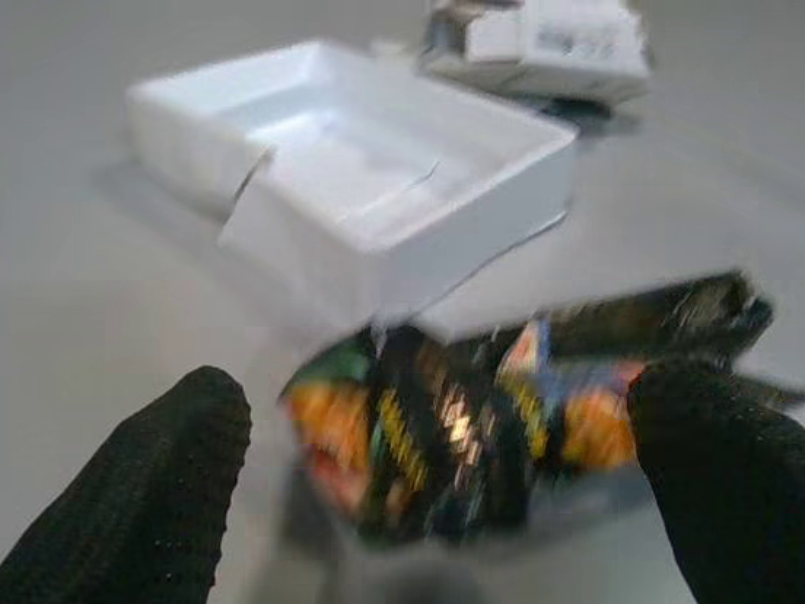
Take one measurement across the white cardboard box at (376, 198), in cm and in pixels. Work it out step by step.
True span: about 15.7 cm
Endpoints: (129, 112), (512, 245)
Span in pixels = sqrt((512 - 129)^2 + (245 - 112)^2) = 405 px
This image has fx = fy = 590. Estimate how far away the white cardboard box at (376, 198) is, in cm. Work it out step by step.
Distance from the camera = focal length * true span / span in pixels = 590 * 15.7 / 405 = 22.9 cm
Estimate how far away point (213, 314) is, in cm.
18.1
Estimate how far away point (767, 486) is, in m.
0.068
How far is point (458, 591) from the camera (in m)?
0.124
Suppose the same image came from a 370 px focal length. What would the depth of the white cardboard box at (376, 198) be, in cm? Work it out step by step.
Distance from the camera = focal length * true span / span in pixels = 370 * 15.7 / 405 = 14.3 cm
